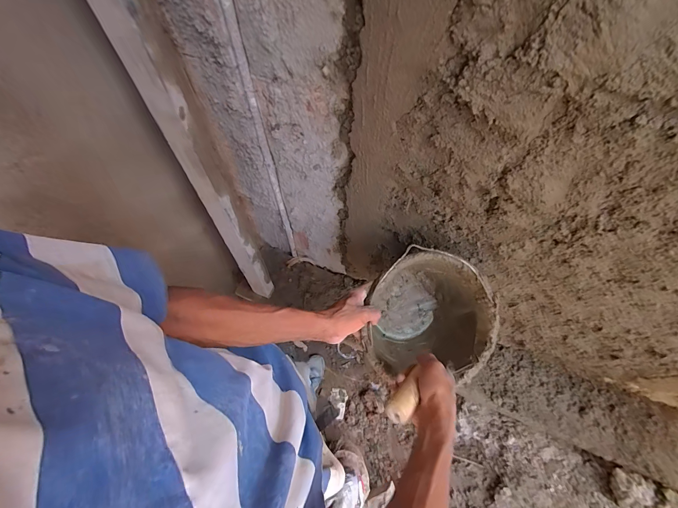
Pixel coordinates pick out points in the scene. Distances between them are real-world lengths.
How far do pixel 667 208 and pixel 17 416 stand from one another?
24.58 inches

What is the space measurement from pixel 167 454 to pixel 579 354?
0.931 metres

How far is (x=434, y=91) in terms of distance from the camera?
37.1 cm

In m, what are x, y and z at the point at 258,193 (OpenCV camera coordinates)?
(-0.206, -0.157, 0.787)

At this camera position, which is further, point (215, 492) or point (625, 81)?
point (625, 81)

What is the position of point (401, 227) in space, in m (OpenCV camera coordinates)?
(0.131, -0.055, 0.643)

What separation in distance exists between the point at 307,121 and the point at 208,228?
0.405 meters

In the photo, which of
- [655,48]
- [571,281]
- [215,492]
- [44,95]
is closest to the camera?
[215,492]

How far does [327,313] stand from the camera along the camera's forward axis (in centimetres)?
47.3

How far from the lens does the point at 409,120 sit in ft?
1.378

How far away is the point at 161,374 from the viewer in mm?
255

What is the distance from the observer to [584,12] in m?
0.262

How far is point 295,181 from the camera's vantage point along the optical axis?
68.2 cm

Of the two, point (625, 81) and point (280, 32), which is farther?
point (280, 32)

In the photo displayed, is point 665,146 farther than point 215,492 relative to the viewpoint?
Yes

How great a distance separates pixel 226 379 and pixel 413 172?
0.400m

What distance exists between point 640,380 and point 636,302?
41.5 centimetres

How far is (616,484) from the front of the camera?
2.670ft

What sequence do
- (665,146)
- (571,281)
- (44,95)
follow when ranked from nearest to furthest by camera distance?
1. (665,146)
2. (44,95)
3. (571,281)

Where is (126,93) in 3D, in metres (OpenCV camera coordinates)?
(-0.306, -0.232, 0.439)

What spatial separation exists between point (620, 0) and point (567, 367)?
2.996 feet

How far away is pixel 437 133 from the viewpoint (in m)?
0.419

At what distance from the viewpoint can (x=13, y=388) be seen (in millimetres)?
162
